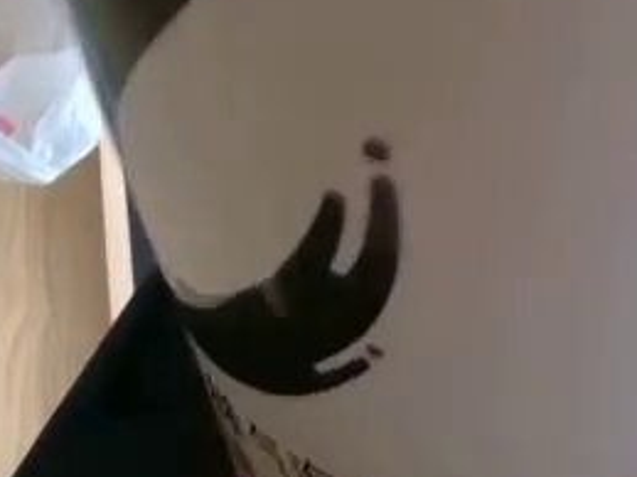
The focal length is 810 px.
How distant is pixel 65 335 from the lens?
720 millimetres

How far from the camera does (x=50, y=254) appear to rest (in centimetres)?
74.9

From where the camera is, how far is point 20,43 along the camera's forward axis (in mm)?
657

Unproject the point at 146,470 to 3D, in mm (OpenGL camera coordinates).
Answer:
(-16, -22, -79)

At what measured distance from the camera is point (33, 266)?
74.3cm

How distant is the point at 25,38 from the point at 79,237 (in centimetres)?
18.6

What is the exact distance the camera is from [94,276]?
0.742 meters

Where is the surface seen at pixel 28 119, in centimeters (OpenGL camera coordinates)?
(-21.0, 8.8, -61.3)

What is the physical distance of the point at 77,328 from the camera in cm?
72.3

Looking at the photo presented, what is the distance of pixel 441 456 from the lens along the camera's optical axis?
0.209 ft

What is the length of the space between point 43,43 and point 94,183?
156mm

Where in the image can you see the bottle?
(613, 136)

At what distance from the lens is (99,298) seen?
0.732 m
